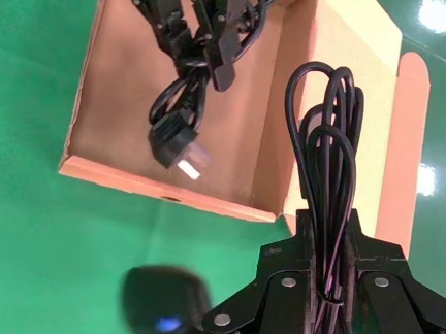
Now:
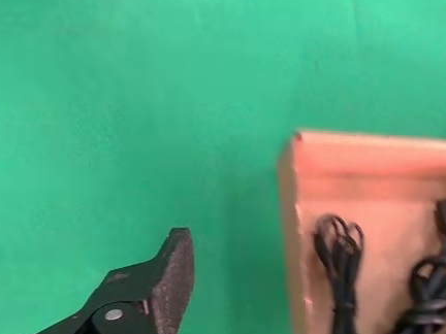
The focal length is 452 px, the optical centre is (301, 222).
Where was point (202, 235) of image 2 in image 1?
out of view
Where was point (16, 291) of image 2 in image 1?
out of view
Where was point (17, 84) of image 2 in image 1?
out of view
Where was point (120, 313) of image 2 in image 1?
on the gripper
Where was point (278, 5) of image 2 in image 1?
out of view
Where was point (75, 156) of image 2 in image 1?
out of view
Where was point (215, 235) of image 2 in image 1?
out of view
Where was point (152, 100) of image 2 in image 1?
out of view
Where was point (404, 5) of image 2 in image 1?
out of view
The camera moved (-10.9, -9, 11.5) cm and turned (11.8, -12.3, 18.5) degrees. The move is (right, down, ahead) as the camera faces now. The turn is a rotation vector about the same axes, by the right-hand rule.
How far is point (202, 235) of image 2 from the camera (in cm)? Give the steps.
Same point in image 1: out of view, so can't triangulate
Depth by eye ≈ 30.8 cm
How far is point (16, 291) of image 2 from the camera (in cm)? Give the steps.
Same point in image 1: out of view, so can't triangulate
Depth by eye ≈ 26.1 cm
